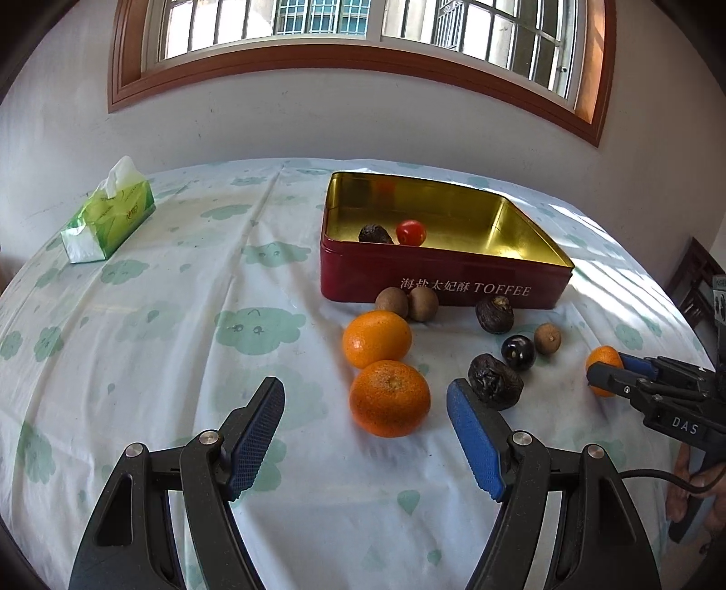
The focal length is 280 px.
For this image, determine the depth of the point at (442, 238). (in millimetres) around 308 millimetres
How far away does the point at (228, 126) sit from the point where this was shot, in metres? around 0.53 metres
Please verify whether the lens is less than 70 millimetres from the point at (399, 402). no
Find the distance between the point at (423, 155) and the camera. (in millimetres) around 641 millimetres
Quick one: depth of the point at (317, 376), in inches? around 6 inches
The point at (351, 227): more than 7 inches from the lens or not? yes
